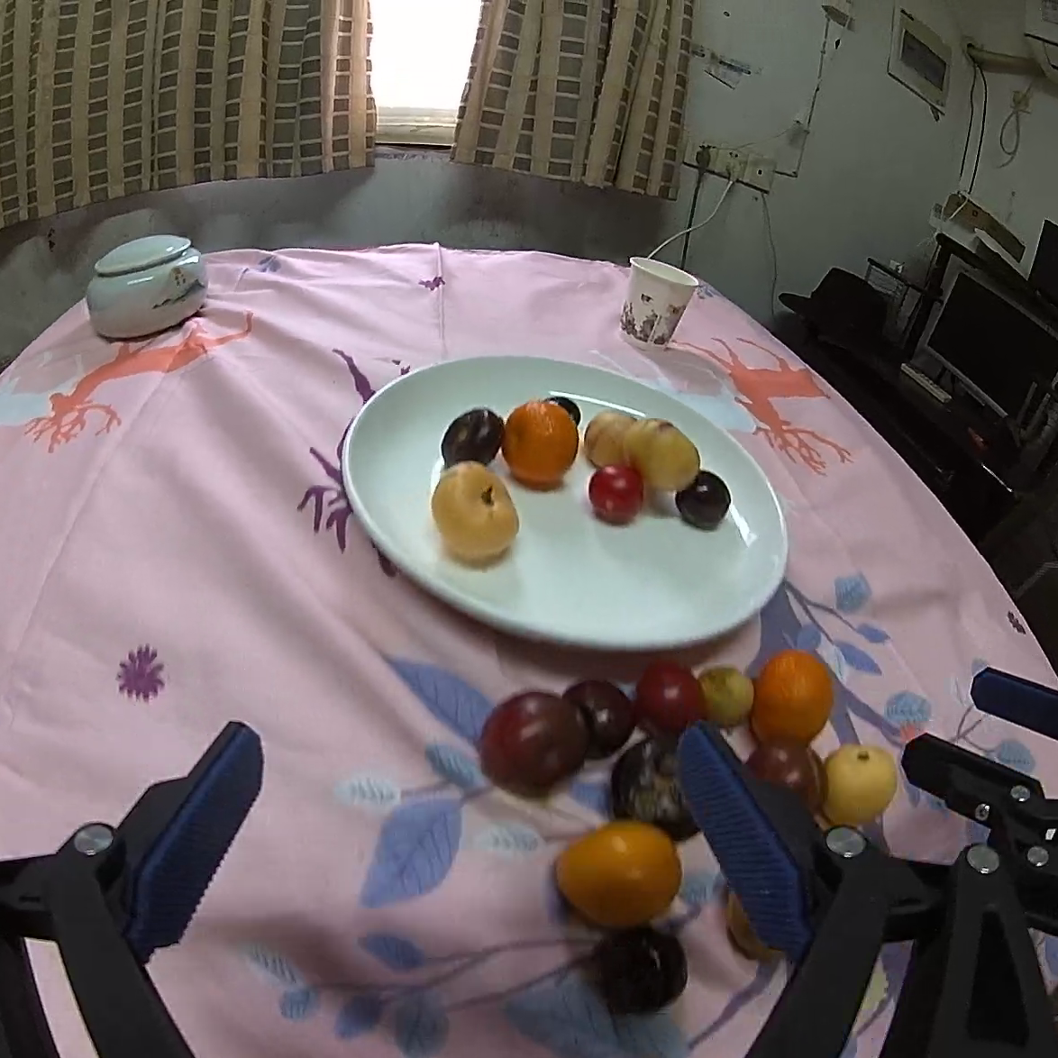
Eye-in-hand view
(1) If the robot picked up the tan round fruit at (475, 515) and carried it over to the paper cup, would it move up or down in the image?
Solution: Up.
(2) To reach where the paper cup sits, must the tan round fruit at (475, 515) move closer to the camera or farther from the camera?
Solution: Farther.
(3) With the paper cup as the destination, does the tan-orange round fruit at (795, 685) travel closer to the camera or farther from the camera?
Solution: Farther.
